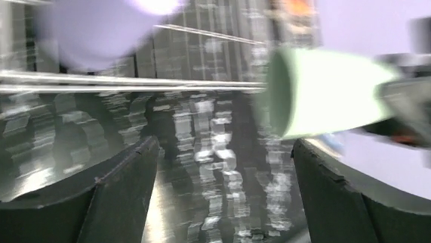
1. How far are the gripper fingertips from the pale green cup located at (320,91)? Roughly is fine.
From the fingertips, the distance to the pale green cup located at (320,91) comes to 99 millimeters.
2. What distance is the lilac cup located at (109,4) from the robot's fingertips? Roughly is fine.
Measured from the fingertips, the lilac cup located at (109,4) is 142 millimeters away.
